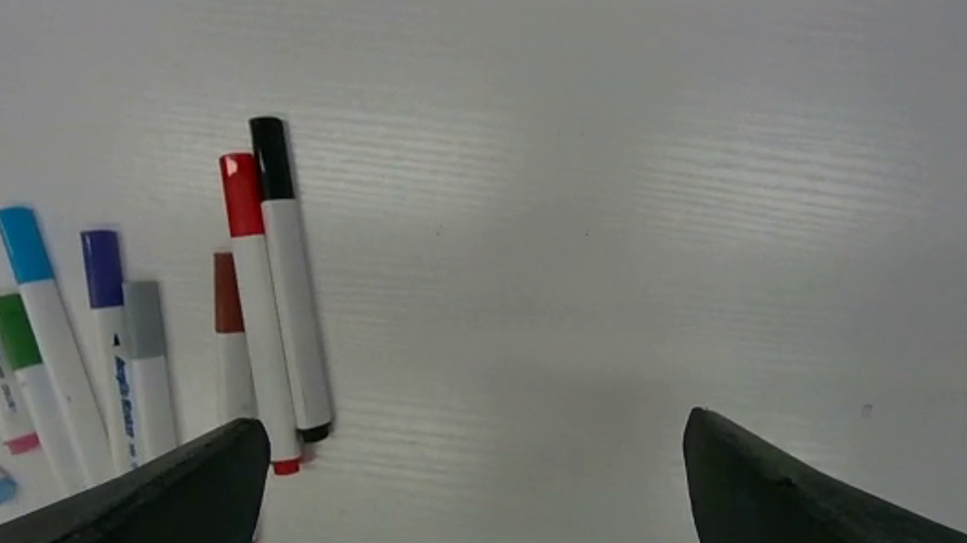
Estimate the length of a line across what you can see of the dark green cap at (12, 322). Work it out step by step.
True span ≈ 3.1 cm
Endpoints: (4, 294), (26, 367)
Span in pixels = √((26 − 4)² + (367 − 294)²) = 76 px
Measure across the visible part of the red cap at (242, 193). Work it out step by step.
True span ≈ 3.1 cm
Endpoints: (236, 152), (248, 234)
Span in pixels = √((248 − 236)² + (234 − 152)²) = 83 px
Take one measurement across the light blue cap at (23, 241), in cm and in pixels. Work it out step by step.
True span ≈ 3.1 cm
Endpoints: (12, 207), (36, 281)
Span in pixels = √((36 − 12)² + (281 − 207)²) = 78 px
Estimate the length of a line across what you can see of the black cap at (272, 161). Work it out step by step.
True span ≈ 3.0 cm
Endpoints: (266, 116), (278, 198)
Span in pixels = √((278 − 266)² + (198 − 116)²) = 83 px
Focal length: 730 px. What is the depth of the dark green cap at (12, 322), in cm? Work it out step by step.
Distance = focal length × true span / span in pixels = 730 × 3.1 / 76 = 29.8 cm
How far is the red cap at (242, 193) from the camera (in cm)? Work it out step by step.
Distance = focal length × true span / span in pixels = 730 × 3.1 / 83 = 27.3 cm
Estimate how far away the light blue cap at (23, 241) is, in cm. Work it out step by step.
Distance = focal length × true span / span in pixels = 730 × 3.1 / 78 = 29.0 cm
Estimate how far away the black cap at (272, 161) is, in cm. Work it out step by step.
Distance = focal length × true span / span in pixels = 730 × 3.0 / 83 = 26.4 cm
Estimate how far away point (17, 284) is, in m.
0.295
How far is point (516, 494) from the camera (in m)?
0.284
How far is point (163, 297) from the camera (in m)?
0.289
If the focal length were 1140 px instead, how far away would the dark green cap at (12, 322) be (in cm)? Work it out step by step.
Distance = focal length × true span / span in pixels = 1140 × 3.1 / 76 = 46.5 cm
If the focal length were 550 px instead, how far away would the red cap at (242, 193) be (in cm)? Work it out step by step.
Distance = focal length × true span / span in pixels = 550 × 3.1 / 83 = 20.5 cm
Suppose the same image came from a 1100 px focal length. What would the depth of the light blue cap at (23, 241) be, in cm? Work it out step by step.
Distance = focal length × true span / span in pixels = 1100 × 3.1 / 78 = 43.7 cm
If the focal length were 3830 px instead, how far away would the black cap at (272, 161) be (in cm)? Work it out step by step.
Distance = focal length × true span / span in pixels = 3830 × 3.0 / 83 = 138.4 cm
